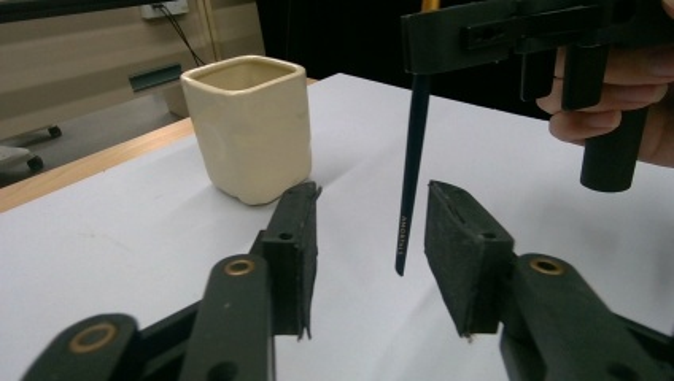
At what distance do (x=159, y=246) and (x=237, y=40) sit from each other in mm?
1459

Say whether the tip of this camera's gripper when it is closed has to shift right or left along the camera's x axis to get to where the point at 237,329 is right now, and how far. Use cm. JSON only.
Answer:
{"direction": "left", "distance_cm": 2.5}

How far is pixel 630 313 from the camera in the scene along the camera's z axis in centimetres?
21.4

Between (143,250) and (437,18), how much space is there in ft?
0.856

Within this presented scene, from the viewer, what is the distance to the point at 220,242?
27.6cm

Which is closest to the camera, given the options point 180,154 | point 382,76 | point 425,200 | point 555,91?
point 555,91

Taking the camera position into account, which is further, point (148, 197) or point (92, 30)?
point (92, 30)

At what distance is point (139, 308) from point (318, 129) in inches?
11.09

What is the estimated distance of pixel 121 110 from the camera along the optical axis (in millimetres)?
2006

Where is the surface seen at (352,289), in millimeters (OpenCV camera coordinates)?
(10, 68, 236)

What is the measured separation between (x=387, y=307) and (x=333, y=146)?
0.219 meters

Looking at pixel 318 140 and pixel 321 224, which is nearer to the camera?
pixel 321 224

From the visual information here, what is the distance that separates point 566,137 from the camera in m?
0.184

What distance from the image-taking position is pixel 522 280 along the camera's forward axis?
64 mm

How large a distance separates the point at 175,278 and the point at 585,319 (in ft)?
0.823

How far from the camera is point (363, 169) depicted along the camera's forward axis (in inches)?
14.09

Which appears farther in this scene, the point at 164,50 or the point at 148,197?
the point at 164,50

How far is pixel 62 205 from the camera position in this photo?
0.319 meters

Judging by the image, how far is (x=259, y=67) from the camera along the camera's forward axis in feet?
1.033

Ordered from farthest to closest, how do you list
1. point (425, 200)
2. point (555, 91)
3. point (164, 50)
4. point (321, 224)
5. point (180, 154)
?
point (164, 50)
point (180, 154)
point (425, 200)
point (321, 224)
point (555, 91)

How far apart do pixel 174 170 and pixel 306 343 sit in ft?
0.813

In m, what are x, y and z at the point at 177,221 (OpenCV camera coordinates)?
(-0.138, 0.027, 0.297)

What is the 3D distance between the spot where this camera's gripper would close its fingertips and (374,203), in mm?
200

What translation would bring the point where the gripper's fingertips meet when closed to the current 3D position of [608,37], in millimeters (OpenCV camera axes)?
(93, -66, 17)

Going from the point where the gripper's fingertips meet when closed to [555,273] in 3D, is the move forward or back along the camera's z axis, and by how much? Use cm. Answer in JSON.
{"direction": "back", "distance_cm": 4.9}

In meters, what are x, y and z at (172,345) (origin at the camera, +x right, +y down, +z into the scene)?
(-0.031, 0.029, 0.064)

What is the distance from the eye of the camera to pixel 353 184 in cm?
33.6
